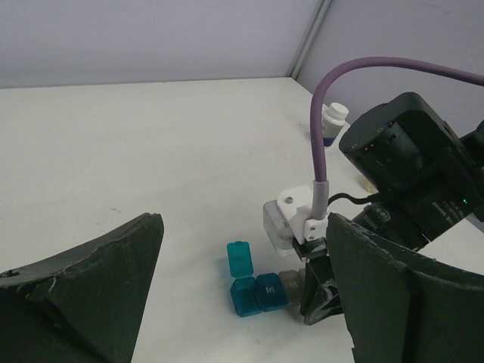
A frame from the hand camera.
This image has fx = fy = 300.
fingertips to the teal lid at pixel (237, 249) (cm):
20
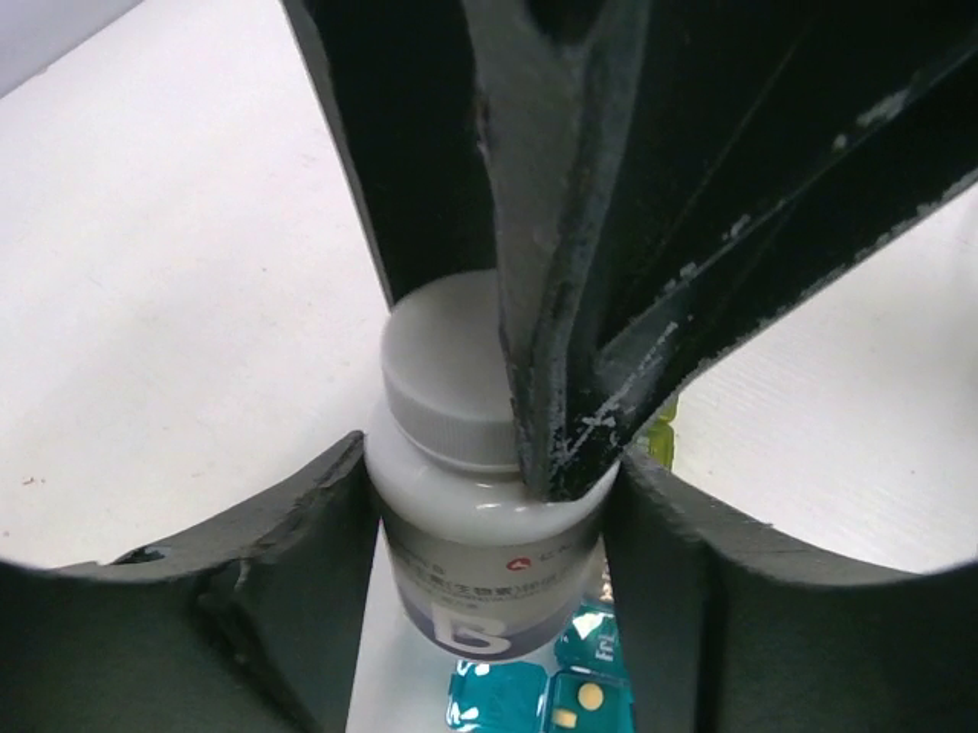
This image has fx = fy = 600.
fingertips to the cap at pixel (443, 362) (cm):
6
